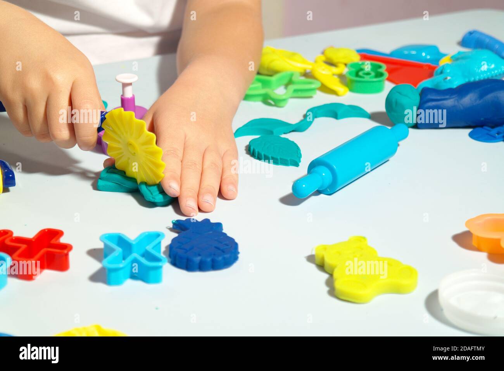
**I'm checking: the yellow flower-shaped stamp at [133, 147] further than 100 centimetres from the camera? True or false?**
false

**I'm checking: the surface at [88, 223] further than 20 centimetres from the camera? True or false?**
true

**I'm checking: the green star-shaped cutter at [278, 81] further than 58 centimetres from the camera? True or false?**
true

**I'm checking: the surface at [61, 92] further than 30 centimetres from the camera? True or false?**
true

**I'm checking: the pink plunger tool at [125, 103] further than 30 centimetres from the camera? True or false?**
true

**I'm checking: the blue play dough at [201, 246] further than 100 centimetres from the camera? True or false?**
false

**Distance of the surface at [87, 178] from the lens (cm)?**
roughly 63.9 centimetres

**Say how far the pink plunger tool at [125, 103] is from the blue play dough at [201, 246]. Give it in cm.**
roughly 16.7 centimetres

